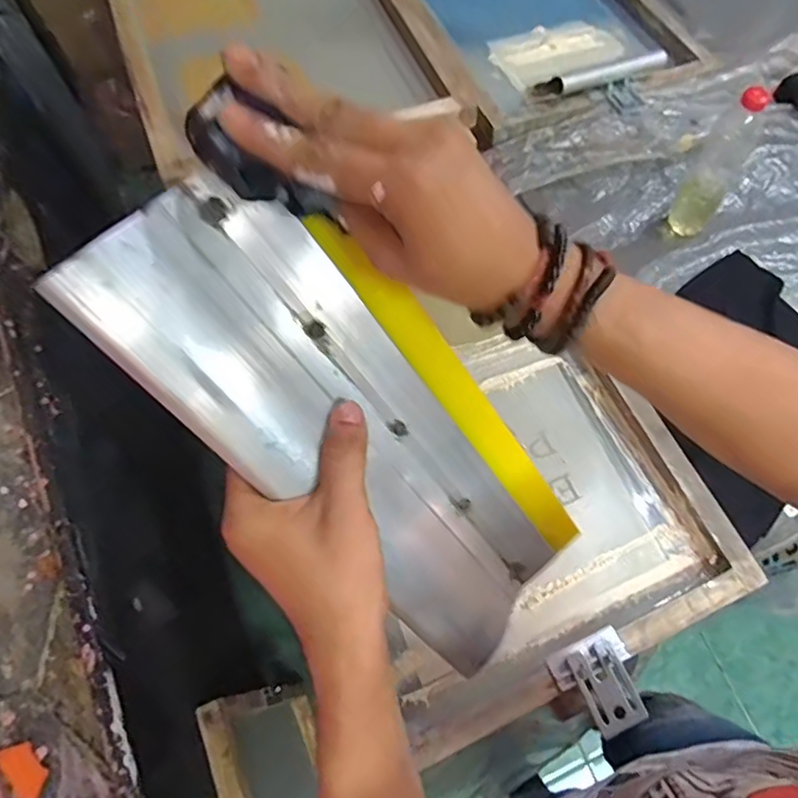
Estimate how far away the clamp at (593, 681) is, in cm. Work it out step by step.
Opposite edges: (578, 641), (625, 731)
True size: about 10.2 cm
Apparent size = sqrt((625 - 578)^2 + (731 - 641)^2) = 102 px
Focal length: about 570 px
Distance = focal length * true size / apparent size = 570 * 10.2 / 102 = 57.0 cm
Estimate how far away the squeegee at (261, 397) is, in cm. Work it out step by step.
Opposite edges: (133, 212), (536, 573)
True size: about 32.4 cm
Apparent size = sqrt((536 - 133)^2 + (573 - 212)^2) = 541 px
Distance = focal length * true size / apparent size = 570 * 32.4 / 541 = 34.1 cm
